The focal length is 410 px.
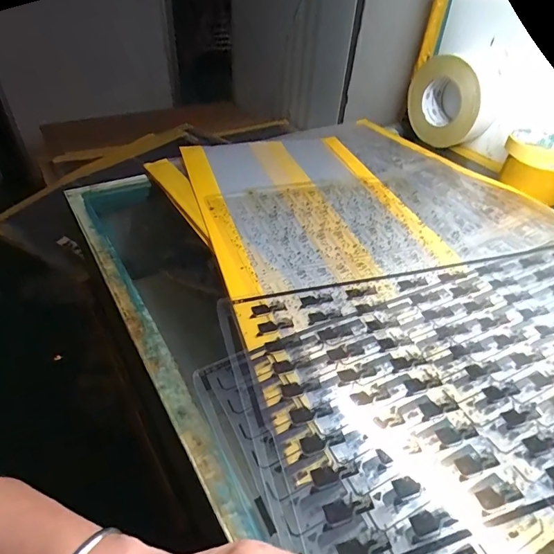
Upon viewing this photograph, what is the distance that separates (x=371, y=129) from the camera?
0.786 meters

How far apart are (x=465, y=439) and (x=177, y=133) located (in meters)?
1.138

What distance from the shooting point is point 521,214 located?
0.558 m

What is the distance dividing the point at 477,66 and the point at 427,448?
2.108 ft

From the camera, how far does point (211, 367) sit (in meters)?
0.341

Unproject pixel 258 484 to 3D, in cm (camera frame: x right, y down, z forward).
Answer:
(-1.2, 13.9, 27.4)

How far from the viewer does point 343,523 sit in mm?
256

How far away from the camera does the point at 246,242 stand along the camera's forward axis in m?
0.466

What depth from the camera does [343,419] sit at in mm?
304

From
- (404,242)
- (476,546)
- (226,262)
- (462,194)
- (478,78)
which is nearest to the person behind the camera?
(476,546)

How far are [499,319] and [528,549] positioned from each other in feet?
0.681

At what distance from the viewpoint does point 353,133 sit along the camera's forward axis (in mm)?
755

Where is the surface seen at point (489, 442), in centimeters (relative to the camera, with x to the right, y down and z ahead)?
(15.5, 12.1, 29.9)

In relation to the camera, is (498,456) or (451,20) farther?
(451,20)

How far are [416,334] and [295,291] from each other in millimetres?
122

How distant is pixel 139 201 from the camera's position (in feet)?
1.932

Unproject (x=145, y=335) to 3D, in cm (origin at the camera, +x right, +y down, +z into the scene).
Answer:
(-11.9, 5.3, 37.0)

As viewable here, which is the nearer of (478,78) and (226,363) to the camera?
(226,363)

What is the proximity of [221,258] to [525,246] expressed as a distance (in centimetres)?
36.9

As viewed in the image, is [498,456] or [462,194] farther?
[462,194]

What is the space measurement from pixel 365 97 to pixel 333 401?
0.898 metres

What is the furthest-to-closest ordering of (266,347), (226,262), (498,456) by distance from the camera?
(226,262)
(266,347)
(498,456)

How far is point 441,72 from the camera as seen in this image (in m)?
0.680
